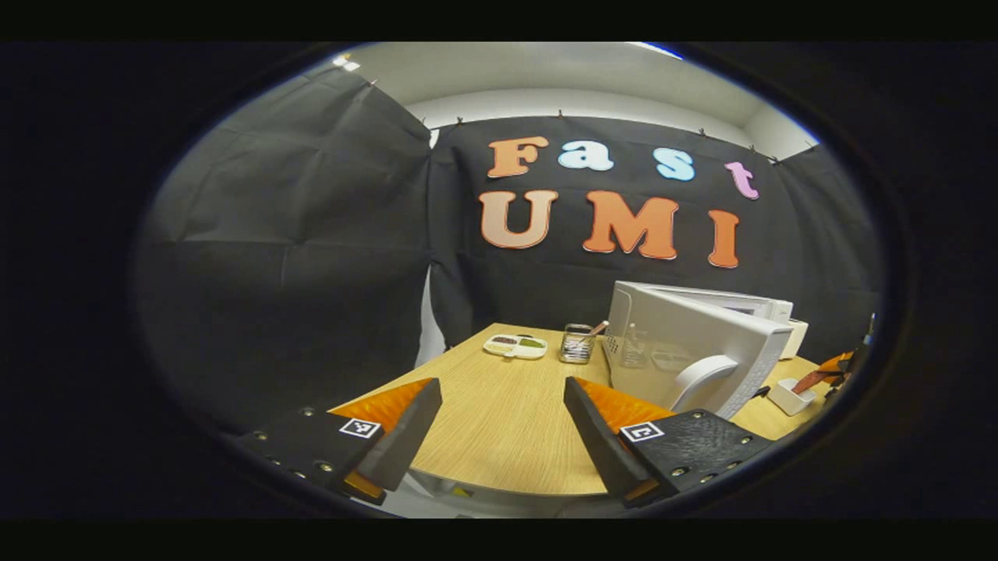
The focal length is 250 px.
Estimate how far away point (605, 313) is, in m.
0.934
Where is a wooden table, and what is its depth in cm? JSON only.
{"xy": [499, 413], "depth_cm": 35.6}
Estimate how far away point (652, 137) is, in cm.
83.4
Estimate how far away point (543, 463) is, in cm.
23.3
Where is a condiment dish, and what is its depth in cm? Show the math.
Pixel: (516, 345)
Edges: (483, 344), (547, 349)
Size in pixels = sqrt((547 - 483)**2 + (349 - 344)**2) = 64 px
Physical size ~ 18.0 cm
Distance = focal length * physical size / size in pixels = 250 * 18.0 / 64 = 70.3 cm
